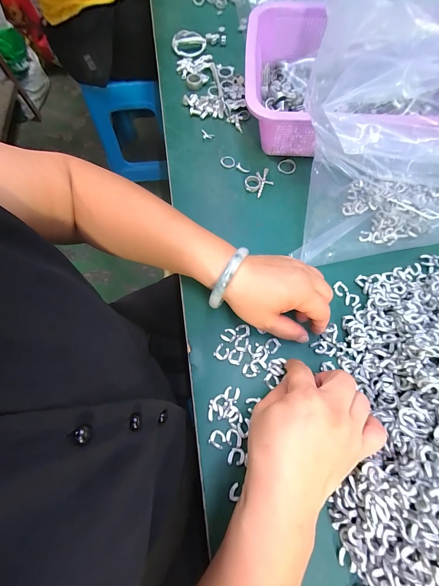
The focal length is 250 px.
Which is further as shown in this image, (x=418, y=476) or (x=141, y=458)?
(x=418, y=476)

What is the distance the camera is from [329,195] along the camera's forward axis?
1.016ft

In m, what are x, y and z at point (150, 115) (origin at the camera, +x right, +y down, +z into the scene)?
(-0.319, -0.820, 1.153)

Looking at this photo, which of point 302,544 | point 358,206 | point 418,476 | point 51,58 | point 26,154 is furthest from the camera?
point 51,58

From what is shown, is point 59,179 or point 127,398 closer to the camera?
point 127,398

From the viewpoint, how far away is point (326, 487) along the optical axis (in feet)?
0.579

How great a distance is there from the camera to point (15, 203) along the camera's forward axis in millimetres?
205

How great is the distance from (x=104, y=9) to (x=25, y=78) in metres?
0.984

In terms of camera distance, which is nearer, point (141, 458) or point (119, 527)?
point (119, 527)

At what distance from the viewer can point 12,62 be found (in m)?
1.136

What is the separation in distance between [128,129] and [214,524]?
1.546 meters

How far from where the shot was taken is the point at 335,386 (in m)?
0.205

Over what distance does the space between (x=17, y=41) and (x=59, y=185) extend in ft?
5.043

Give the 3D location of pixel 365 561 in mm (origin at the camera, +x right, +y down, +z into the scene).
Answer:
(117, 216, 201)

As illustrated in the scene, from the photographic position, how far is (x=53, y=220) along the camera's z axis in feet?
0.782

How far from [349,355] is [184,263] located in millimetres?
200

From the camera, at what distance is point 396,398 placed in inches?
9.38

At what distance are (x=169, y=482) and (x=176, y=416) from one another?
64 mm

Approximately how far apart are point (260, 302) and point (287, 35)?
1.347 ft

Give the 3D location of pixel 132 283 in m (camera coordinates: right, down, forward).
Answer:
(-0.159, -0.017, 0.457)

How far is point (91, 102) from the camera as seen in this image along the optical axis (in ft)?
2.832

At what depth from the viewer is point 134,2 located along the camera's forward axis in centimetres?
68.3

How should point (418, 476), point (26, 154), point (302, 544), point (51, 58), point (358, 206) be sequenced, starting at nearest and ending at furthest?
point (302, 544) → point (418, 476) → point (26, 154) → point (358, 206) → point (51, 58)
